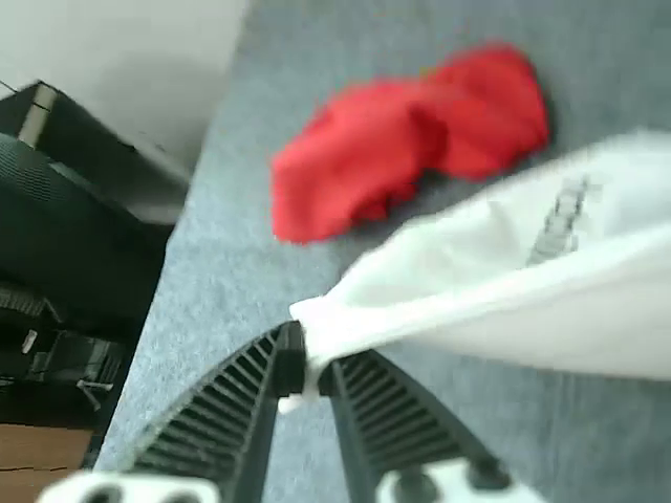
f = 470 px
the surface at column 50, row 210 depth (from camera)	21.0 inches
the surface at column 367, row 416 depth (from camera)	3.8 inches
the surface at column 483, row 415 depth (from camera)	10.9 inches
